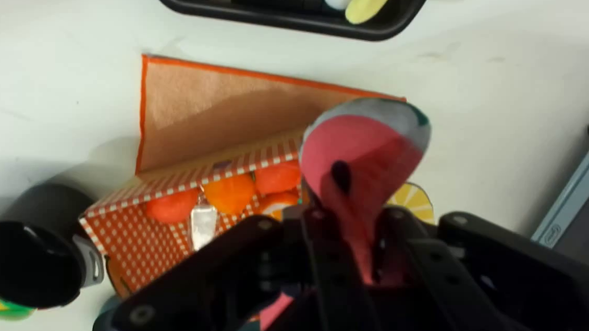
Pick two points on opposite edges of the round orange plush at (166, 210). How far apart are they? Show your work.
Physical size ~ 5.1 cm
Edges: (148, 216), (197, 202)
Size in pixels = sqrt((197 - 148)**2 + (216 - 202)**2) = 51 px
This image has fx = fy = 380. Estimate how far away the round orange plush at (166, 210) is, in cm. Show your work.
Distance from the camera = focal length * physical size / size in pixels = 380 * 5.1 / 51 = 38.0 cm
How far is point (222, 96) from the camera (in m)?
0.40
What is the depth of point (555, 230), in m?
0.46
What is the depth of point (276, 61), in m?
0.38
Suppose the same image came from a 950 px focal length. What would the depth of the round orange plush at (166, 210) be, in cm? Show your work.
Distance from the camera = focal length * physical size / size in pixels = 950 * 5.1 / 51 = 95.0 cm
